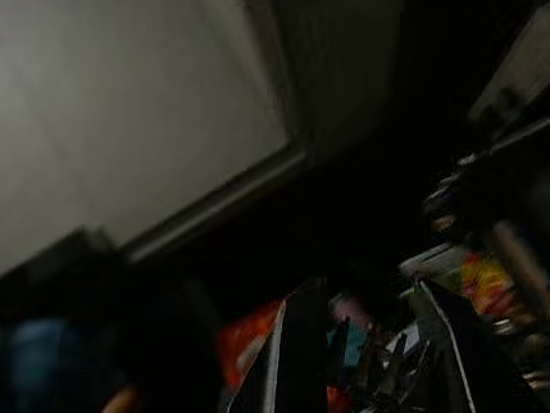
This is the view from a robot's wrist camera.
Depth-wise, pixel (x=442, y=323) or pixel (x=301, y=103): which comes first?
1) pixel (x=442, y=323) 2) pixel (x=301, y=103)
1
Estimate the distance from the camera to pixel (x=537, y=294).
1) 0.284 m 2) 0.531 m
2
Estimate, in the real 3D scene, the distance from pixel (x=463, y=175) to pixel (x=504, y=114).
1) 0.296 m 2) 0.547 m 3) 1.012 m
1
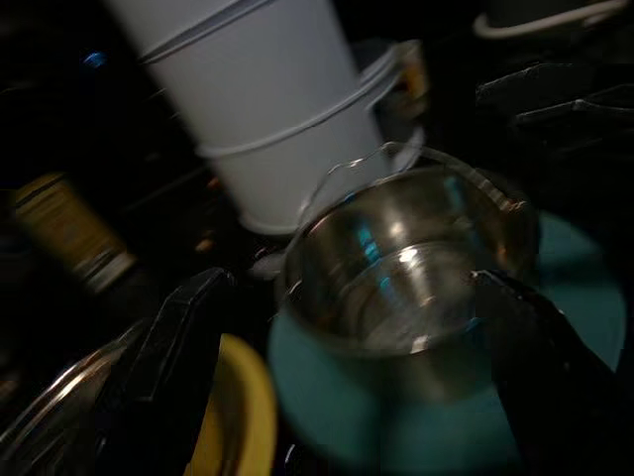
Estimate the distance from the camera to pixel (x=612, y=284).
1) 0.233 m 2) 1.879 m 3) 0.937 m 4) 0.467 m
1
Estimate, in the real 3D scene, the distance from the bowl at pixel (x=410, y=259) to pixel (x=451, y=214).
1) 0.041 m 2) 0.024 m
1
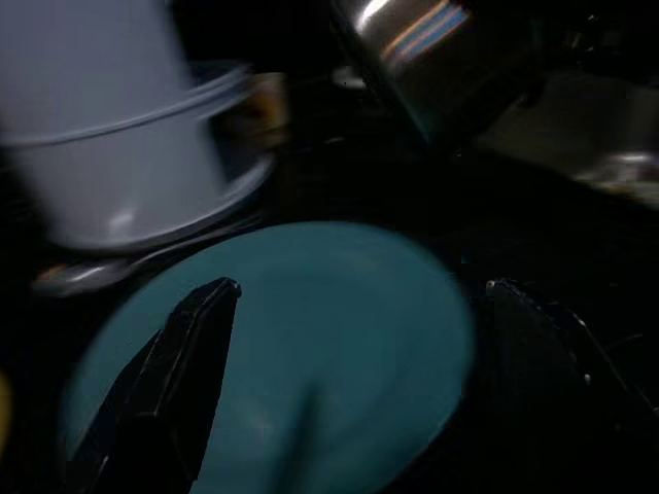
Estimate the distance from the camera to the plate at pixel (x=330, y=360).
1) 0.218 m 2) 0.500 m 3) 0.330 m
1
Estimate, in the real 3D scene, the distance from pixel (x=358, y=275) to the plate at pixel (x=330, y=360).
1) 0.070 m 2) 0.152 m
1
